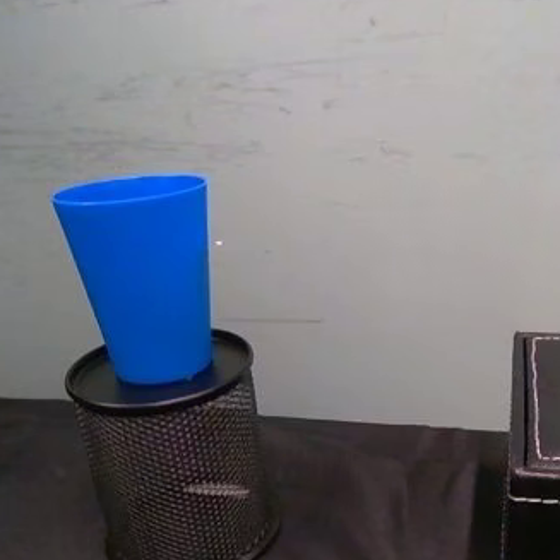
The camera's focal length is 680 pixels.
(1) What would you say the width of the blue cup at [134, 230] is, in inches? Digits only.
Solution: 2.0
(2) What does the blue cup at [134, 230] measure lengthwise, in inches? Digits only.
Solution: 3.7
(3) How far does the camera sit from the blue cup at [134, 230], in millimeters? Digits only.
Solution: 256
